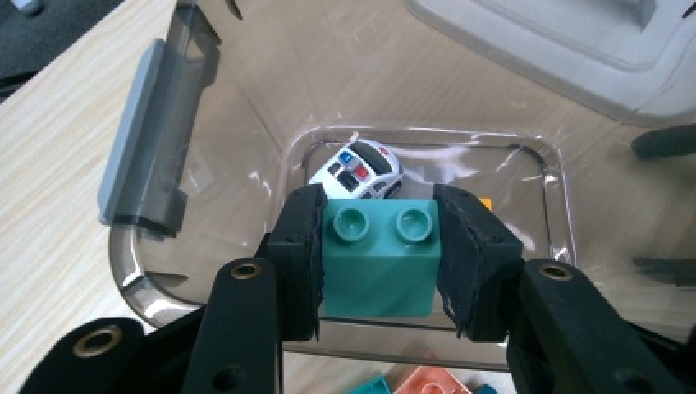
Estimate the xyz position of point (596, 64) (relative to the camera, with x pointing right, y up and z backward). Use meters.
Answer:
(0.186, 0.099, -0.264)

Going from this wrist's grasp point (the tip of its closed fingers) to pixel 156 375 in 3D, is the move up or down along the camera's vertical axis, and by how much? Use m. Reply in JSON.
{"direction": "down", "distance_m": 0.023}

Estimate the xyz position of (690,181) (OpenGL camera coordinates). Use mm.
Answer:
(232, 11, -240)

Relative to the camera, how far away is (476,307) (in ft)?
0.254

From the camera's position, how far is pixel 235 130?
0.193 m

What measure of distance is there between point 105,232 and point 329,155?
6.80 inches

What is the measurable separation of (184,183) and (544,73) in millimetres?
260

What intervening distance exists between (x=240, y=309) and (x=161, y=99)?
0.378 ft

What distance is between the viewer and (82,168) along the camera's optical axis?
0.913 feet

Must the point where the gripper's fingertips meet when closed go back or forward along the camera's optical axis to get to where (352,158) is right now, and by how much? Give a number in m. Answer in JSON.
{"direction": "forward", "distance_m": 0.101}

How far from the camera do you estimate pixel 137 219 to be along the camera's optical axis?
0.120 metres

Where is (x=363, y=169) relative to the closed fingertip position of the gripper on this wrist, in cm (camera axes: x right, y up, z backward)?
(0.0, 2.4, -9.9)

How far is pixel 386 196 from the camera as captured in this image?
0.768 ft

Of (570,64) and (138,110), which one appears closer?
(138,110)

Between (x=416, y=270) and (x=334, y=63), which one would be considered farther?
(x=334, y=63)

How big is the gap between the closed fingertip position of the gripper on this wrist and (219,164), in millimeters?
98

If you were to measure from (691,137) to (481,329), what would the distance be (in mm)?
241

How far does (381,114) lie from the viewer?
0.272 metres

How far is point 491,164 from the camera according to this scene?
0.252 metres

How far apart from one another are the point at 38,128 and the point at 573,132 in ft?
1.391

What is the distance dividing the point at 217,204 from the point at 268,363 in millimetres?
135

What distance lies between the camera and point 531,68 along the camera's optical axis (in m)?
0.269

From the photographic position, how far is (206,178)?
16.4cm

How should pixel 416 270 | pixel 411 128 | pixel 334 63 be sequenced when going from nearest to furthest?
pixel 416 270 → pixel 411 128 → pixel 334 63

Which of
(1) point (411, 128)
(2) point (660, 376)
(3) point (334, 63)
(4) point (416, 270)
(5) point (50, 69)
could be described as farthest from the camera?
(5) point (50, 69)

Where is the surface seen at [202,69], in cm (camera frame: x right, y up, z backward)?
(-6.6, 5.8, -16.1)
